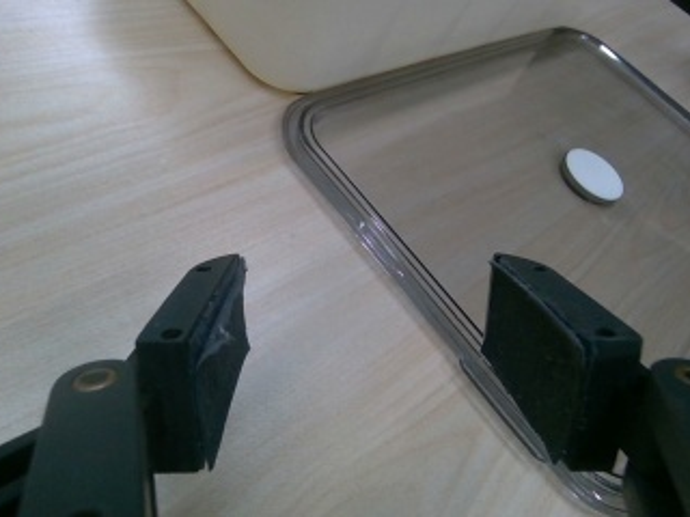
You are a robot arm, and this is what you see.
> Check whether the disc seen at column 591, row 173 lies at a greater depth than the point at column 371, row 263.
Yes
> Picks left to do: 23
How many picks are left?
23 picks
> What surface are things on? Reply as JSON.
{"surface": "light wood-grain tabletop"}
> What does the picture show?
Two dark gripper fingers are over a light wood-grain surface, near a clear tray with a small white-topped disc in it and a cream-coloured object behind.
